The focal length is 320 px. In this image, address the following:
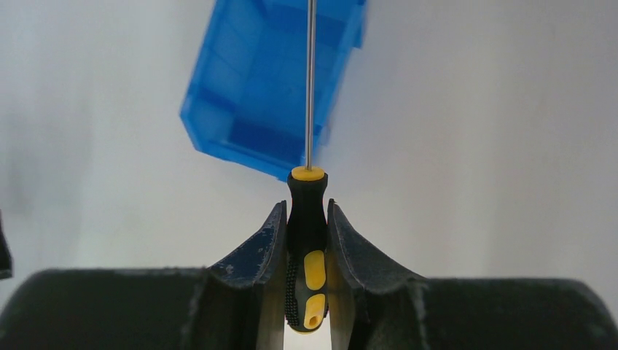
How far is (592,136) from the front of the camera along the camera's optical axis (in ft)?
1.241

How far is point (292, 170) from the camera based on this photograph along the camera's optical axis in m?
0.135

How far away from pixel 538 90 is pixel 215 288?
0.472m

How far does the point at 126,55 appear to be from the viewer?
0.464 meters

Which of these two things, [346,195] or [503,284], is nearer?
[503,284]

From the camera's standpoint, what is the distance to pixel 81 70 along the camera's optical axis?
475 mm

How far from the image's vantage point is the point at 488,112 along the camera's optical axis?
0.394 m

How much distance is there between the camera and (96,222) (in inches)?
18.66

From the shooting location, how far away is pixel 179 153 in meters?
0.454

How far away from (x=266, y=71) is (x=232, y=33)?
0.256 feet

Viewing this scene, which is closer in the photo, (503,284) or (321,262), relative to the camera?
(503,284)

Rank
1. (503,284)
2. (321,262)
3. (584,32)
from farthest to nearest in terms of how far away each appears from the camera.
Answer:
(584,32)
(321,262)
(503,284)

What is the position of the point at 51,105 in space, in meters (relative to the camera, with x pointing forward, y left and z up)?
(0.483, 0.405, 0.108)

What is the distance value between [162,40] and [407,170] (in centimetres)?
39.4

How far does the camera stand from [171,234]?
0.456 meters

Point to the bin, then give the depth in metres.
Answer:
(248, 87), 0.436 metres

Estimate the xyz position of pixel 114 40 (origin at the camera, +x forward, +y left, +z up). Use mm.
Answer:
(467, 297, 202)

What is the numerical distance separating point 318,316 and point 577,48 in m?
0.456

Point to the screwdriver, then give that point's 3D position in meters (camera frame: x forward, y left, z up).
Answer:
[306,241], at (0.134, 0.002, -0.028)
